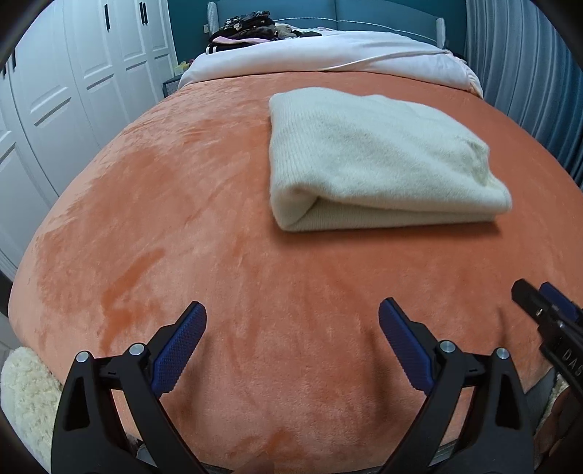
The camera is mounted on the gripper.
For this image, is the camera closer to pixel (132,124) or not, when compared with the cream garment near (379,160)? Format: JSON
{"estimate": false}

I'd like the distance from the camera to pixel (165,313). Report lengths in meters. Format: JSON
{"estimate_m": 0.132}

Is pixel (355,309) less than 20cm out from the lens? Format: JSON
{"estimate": true}

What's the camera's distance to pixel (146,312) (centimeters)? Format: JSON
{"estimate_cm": 13.1}

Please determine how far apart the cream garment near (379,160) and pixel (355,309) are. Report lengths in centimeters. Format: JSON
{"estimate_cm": 10.8}

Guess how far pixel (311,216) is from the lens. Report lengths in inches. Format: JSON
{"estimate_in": 6.6}

